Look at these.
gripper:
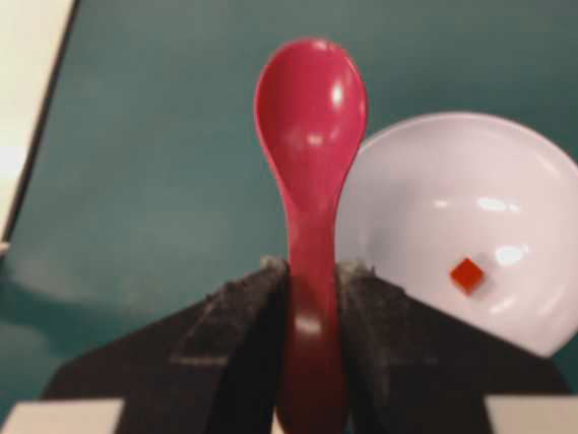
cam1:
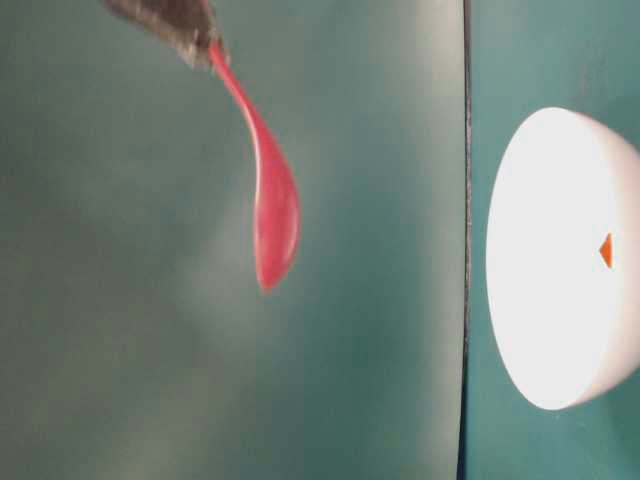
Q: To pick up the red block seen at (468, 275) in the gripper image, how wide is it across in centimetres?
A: 1.7
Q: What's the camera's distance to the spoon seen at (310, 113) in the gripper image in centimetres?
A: 16.7
